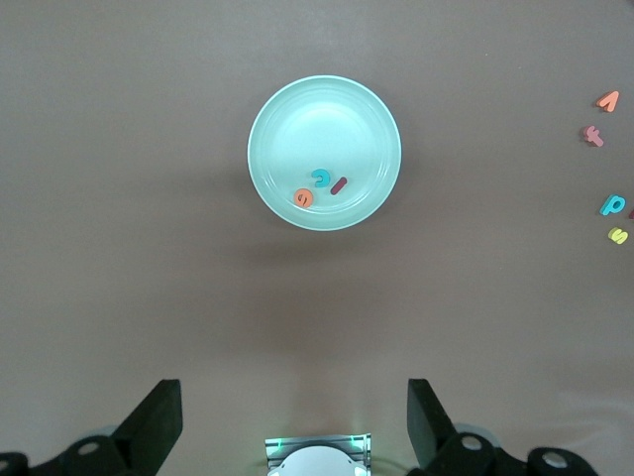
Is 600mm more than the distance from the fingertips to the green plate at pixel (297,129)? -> yes
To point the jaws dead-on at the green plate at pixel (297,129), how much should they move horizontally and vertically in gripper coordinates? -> left: 19mm, up: 179mm
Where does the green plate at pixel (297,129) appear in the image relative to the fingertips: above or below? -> above
